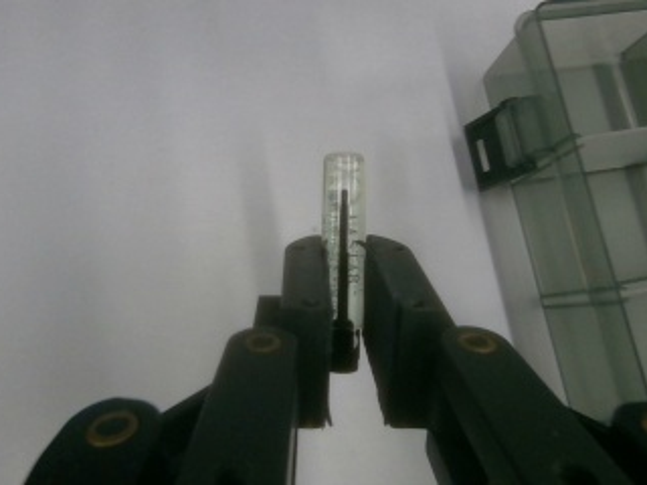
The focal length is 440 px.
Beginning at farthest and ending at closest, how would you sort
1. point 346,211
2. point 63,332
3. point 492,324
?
point 492,324, point 63,332, point 346,211

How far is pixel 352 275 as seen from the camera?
0.295 feet

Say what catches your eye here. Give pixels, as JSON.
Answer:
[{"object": "clear tube", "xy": [342, 203]}]

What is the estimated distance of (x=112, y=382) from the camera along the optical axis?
148 mm

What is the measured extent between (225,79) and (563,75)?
0.14 m

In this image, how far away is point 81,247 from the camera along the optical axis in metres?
0.15

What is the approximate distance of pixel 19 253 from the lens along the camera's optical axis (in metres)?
0.15

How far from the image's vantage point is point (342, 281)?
0.09m

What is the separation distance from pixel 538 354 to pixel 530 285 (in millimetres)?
26

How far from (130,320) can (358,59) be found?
0.443ft

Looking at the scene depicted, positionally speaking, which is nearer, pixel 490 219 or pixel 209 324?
pixel 209 324

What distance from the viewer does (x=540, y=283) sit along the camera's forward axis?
170 millimetres

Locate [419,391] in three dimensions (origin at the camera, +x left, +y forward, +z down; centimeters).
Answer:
(-1.6, 7.6, 2.5)

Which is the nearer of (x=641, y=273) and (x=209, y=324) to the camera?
(x=209, y=324)

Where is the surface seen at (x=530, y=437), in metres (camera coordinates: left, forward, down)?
(-0.023, 0.051, 0.022)

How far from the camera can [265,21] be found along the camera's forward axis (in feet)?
0.59

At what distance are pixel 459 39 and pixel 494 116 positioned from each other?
0.05 m

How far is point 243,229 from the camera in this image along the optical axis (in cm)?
16.3
